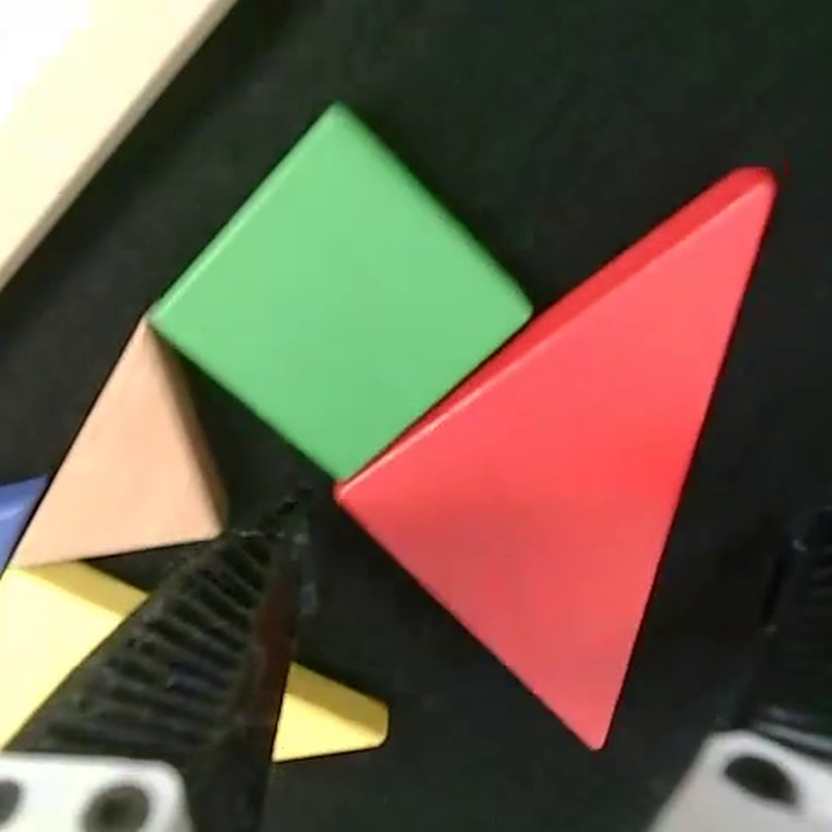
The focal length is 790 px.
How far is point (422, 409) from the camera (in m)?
0.113
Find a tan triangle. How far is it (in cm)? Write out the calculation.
Location: (125, 458)
Opposite edges: (74, 440), (223, 520)
Size in pixels = sqrt((223 - 74)^2 + (520 - 440)^2) = 169 px
True size: about 2.5 cm
Depth = focal length * true size / size in pixels = 790 * 2.5 / 169 = 11.7 cm
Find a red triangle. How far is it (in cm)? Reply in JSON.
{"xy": [576, 434], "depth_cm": 11.5}
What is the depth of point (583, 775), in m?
0.158
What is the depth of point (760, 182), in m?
0.100
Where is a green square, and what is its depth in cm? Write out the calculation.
Location: (342, 293)
Opposite edges: (242, 400), (438, 203)
Size in pixels = sqrt((438 - 242)^2 + (400 - 203)^2) = 278 px
True size: about 3.8 cm
Depth = focal length * true size / size in pixels = 790 * 3.8 / 278 = 10.8 cm
